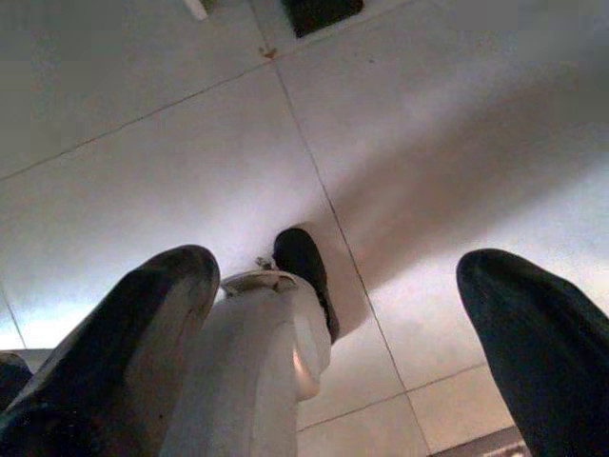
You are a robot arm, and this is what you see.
nearer to lens (the spot at pixel x=296, y=85 / the spot at pixel x=519, y=315)	spot at pixel x=519, y=315
the spot at pixel x=8, y=171 to the spot at pixel x=204, y=115 straight line (millimetres)	341
distance camera to the spot at pixel x=8, y=171 (millimetres)	631
depth at the spot at pixel x=348, y=34 (millimetres)	584
